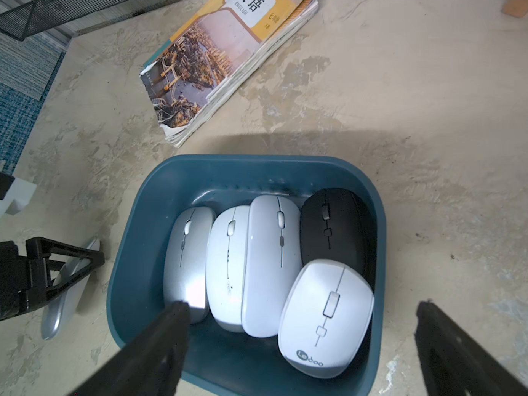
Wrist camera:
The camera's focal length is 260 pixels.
Looking at this frame, how far are the fingertips from the black mouse at (x=338, y=223)?
A) 132 mm B) 255 mm C) 492 mm
=> A)
With depth held fixed, what translation aligns the gripper with the dark teal-blue plastic tub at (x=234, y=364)?
A) right 56 mm and up 134 mm B) left 56 mm and up 134 mm C) right 56 mm and down 134 mm D) left 56 mm and down 134 mm
=> D)
Does the end effector need a leftward or rightward shift to align with the small white mouse at (x=228, y=234)?
A) left B) right
=> A)
How far off is the small white mouse at (x=228, y=234) from whoever took this picture?
A) 447 mm B) 257 mm
=> B)
120 mm forward along the gripper axis — would that still leave it short of the dark teal-blue plastic tub?
A) No B) Yes
=> A)
